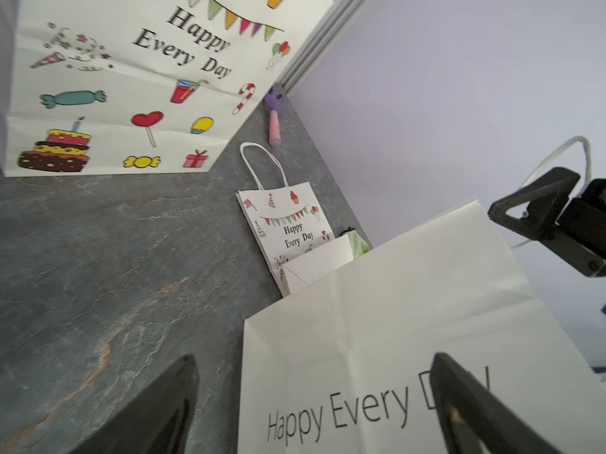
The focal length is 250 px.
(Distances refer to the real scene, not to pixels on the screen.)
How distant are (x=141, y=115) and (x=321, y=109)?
22.80 inches

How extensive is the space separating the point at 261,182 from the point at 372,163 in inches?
13.66

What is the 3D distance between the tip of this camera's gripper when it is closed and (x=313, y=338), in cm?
13.8

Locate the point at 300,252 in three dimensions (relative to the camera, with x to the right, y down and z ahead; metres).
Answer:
(-0.004, 0.044, 0.476)

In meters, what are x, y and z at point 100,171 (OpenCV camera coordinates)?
(-0.224, -0.058, 0.287)

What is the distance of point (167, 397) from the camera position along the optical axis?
7.8 centimetres

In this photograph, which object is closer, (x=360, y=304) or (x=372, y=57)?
(x=360, y=304)

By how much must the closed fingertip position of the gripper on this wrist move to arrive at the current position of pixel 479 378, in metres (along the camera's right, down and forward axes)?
(0.097, 0.030, 0.045)

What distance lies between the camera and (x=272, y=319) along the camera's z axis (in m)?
0.273

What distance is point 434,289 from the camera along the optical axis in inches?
6.94

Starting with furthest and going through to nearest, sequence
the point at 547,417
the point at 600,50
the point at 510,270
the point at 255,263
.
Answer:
the point at 600,50 > the point at 255,263 > the point at 510,270 > the point at 547,417

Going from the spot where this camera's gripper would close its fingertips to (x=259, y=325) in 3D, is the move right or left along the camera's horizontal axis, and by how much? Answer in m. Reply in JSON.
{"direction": "left", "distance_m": 0.050}

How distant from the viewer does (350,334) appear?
20.4 centimetres

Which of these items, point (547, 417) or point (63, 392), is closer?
point (547, 417)

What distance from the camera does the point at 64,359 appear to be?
207mm

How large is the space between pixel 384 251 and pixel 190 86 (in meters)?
0.235

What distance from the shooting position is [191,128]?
304 mm

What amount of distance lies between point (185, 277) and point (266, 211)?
0.184 meters

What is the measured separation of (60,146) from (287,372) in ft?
0.923

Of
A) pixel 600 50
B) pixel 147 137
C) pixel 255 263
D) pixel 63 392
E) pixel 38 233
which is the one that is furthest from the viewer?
pixel 600 50

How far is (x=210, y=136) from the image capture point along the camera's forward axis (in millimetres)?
336

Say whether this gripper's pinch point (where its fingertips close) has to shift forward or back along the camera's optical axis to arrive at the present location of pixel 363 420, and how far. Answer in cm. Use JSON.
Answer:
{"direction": "forward", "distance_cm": 7.4}

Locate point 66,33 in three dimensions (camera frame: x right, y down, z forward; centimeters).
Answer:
(-15.6, -11.9, 17.0)

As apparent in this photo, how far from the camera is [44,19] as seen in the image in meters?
0.159

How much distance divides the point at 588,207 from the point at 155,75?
383 millimetres

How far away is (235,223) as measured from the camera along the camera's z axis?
0.394 metres

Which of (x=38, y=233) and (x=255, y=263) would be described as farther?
(x=255, y=263)
